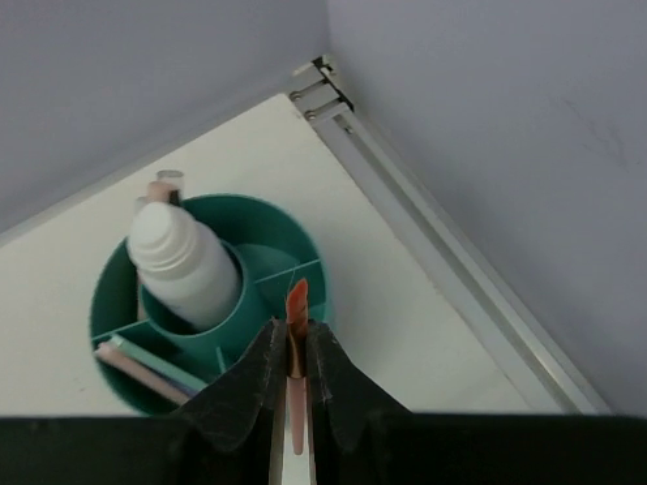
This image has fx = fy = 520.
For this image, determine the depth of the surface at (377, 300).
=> 38.8 cm
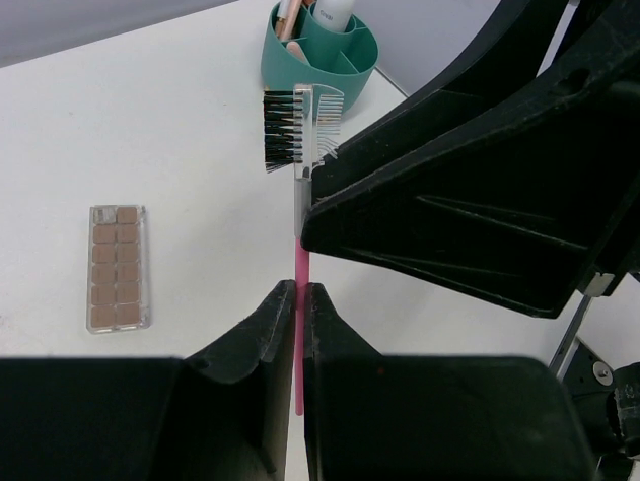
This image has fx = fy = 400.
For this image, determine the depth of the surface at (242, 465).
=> 7.0 cm
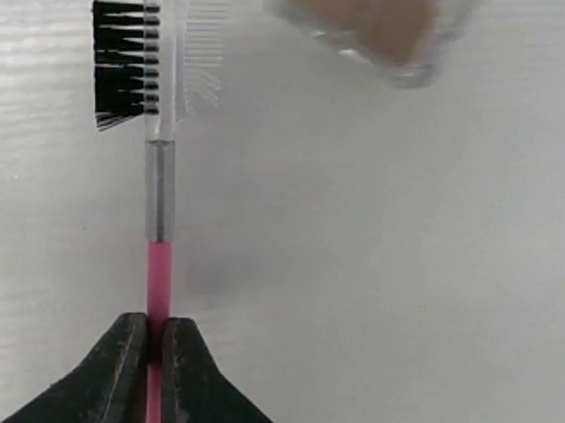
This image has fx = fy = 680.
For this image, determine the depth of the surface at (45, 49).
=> 18.4 cm
